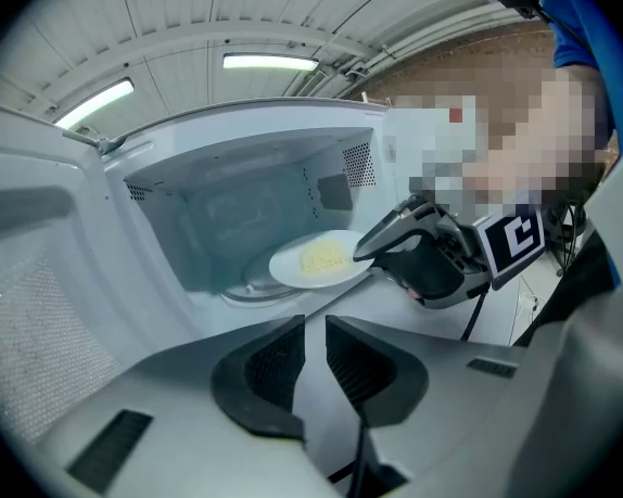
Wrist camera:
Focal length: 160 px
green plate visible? No
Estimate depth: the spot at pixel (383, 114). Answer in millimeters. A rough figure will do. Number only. 181
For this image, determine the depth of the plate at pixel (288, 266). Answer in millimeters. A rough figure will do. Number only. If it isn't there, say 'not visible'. 222
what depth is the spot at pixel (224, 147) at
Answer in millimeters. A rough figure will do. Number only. 117
